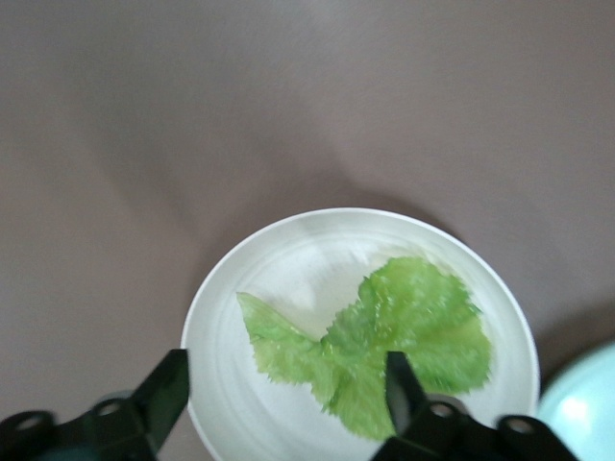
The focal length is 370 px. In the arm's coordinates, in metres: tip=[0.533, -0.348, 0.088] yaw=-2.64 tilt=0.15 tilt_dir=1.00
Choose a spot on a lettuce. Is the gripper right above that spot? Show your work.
Lettuce: at (413, 309)
Spot straight below the gripper: (312, 304)
Error right in the picture ≈ 0.065 m
Error up in the picture ≈ 0.003 m
Picture right, in the arm's axes = (cos(yaw), sin(yaw)) = (cos(-2.64), sin(-2.64)) = (-0.877, -0.481)
Picture up, in the arm's axes = (-sin(yaw), cos(yaw)) = (0.481, -0.877)
Move = error right · picture right + error up · picture up = 0.065 · (-0.877, -0.481) + 0.003 · (0.481, -0.877) = (-0.056, -0.034) m
New position = tip + move = (0.533, -0.348) + (-0.056, -0.034) = (0.477, -0.382) m
Distance to move = √((-0.056)² + (-0.034)²) = 0.066 m
Lined up (within 0.02 m)? 0.066 ≥ 0.02, so no
